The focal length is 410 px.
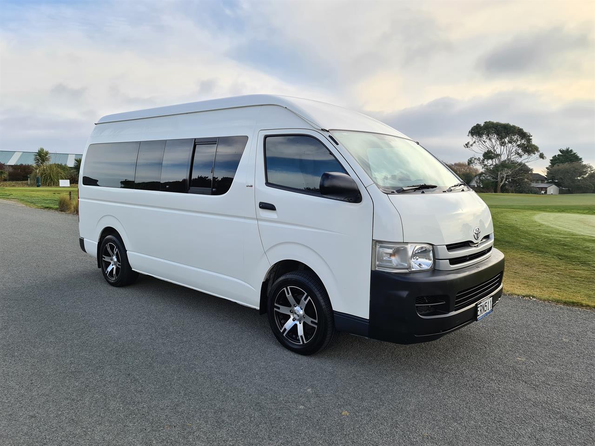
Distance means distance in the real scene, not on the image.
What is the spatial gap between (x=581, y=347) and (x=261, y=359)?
3.23 m

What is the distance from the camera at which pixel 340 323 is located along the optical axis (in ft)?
11.9

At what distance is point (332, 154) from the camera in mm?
3686

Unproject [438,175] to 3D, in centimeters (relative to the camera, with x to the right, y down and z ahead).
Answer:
(148, -50, 434)

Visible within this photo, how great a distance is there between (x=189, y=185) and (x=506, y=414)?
3831 mm

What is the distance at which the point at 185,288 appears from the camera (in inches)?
244

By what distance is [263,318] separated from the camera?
4.95 metres

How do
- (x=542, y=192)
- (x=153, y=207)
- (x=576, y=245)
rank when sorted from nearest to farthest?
1. (x=153, y=207)
2. (x=576, y=245)
3. (x=542, y=192)

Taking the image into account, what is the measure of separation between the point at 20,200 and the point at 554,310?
29320mm

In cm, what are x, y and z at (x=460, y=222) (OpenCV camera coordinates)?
(144, 0, 365)

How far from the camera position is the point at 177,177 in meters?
5.04

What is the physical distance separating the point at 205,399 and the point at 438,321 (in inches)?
76.7

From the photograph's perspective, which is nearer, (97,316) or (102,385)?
(102,385)

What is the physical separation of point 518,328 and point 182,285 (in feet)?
14.0

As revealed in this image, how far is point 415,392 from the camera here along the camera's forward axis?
3.30 metres

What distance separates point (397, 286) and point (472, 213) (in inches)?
46.7

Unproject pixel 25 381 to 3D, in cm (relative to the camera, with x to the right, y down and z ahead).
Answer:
(-224, 130, 340)

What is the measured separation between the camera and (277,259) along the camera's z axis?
405 cm

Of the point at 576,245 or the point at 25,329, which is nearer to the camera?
the point at 25,329

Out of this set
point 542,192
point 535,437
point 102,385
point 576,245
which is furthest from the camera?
point 542,192

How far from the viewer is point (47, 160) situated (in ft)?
185

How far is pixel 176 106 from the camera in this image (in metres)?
5.22

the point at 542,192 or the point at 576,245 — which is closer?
the point at 576,245
